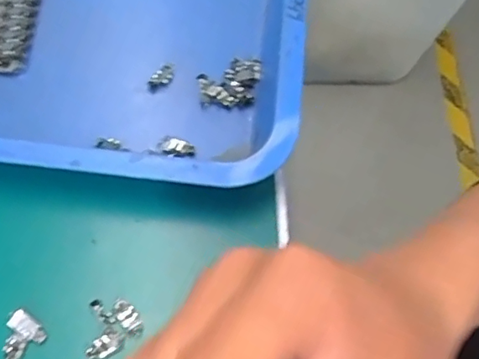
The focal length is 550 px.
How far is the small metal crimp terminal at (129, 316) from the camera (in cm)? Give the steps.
Endpoints: (120, 299), (134, 337)
Actual size ≈ 2.5 cm
Apparent size = √((134 − 120)² + (337 − 299)²) = 40 px
Distance = focal length × actual size ÷ apparent size = 550 × 2.5 ÷ 40 = 34.4 cm
